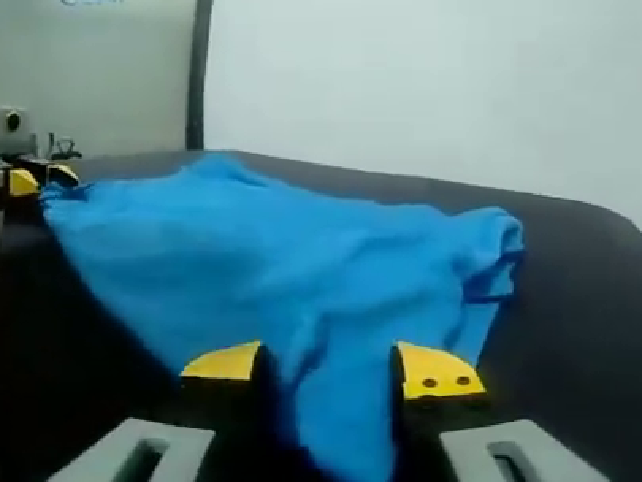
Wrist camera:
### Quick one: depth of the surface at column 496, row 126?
Maybe 0.547 m.

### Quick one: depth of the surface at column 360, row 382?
Maybe 0.113 m.

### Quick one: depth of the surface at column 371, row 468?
Maybe 0.083 m.

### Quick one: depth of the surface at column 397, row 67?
Maybe 0.639 m.

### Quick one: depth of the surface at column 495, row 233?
Maybe 0.209 m.

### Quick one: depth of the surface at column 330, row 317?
Maybe 0.136 m.

